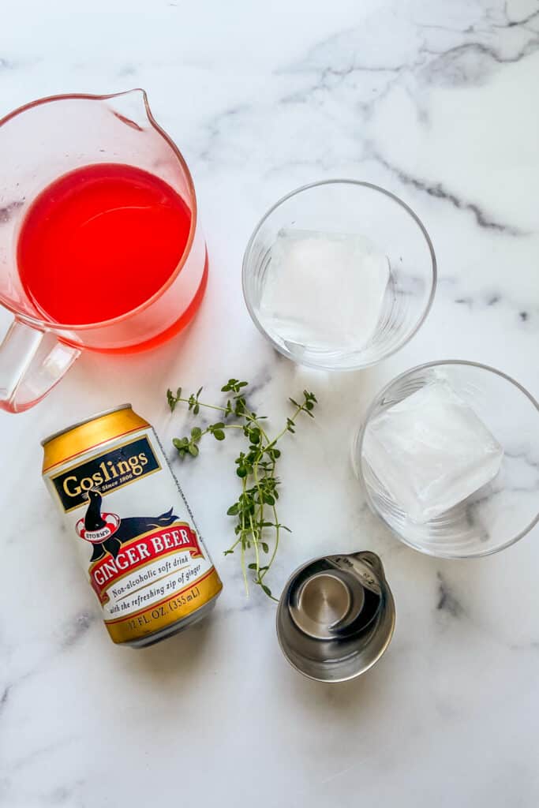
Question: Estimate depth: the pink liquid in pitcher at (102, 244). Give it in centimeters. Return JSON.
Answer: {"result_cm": 60.1}

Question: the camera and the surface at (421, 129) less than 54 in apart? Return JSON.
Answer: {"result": true}

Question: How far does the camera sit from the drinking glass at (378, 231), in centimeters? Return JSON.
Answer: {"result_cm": 61.4}

